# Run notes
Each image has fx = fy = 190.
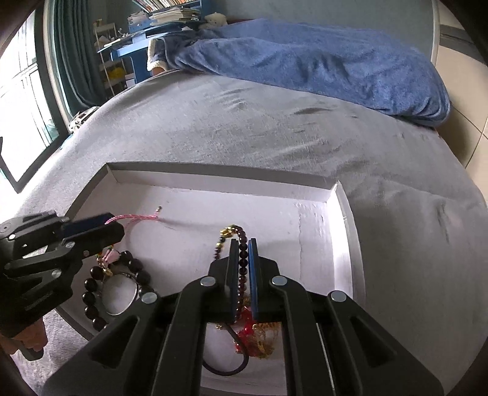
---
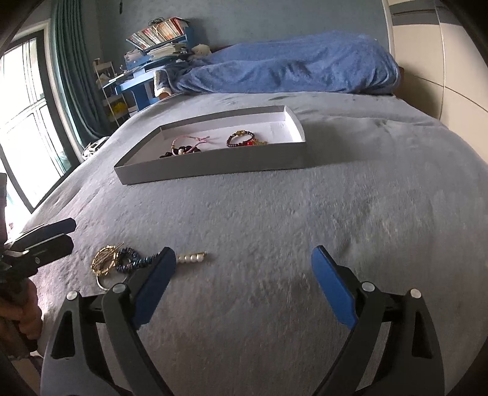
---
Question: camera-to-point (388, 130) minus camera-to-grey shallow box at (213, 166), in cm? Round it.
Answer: Relative to the grey shallow box at (213, 166), point (388, 130) is further back by 6 centimeters.

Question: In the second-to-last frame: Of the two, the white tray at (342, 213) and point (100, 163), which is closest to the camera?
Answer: In the depth comparison of the white tray at (342, 213) and point (100, 163), the closer one is the white tray at (342, 213).

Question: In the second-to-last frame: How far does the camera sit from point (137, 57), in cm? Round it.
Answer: Along the camera's viewing axis, point (137, 57) is 115 centimeters out.

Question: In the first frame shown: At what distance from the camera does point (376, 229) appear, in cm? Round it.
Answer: The camera is separated from point (376, 229) by 18 centimeters.

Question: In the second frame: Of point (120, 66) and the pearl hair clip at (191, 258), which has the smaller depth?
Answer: When point (120, 66) and the pearl hair clip at (191, 258) are compared by distance to the camera, the closer is the pearl hair clip at (191, 258).

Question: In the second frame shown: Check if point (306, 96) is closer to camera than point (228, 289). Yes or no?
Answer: No.

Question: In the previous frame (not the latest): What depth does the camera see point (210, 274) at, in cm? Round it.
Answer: The distance between the lens and point (210, 274) is 9 centimeters.

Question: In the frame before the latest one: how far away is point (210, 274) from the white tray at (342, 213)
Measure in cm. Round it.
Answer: Between the white tray at (342, 213) and point (210, 274), the distance is 13 centimeters.

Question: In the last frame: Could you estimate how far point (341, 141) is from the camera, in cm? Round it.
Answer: From the look of it, point (341, 141) is 28 centimeters from the camera.

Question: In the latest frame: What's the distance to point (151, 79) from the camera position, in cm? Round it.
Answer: From the look of it, point (151, 79) is 129 centimeters from the camera.

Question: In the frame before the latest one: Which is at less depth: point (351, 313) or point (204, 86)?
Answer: Out of point (351, 313) and point (204, 86), closest to the camera is point (351, 313).

